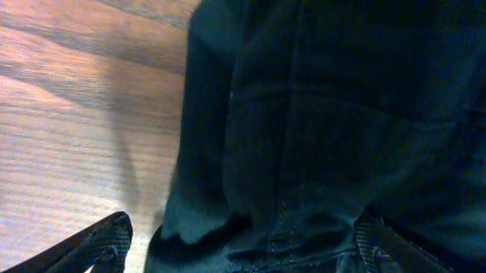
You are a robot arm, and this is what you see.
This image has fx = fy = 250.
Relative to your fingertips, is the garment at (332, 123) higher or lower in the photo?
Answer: higher
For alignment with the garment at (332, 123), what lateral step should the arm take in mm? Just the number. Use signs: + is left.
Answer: -32
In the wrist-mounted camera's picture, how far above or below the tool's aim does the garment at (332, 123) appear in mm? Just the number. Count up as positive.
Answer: +37
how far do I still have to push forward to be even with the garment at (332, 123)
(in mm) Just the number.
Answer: 11
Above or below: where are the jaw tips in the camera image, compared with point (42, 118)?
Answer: below
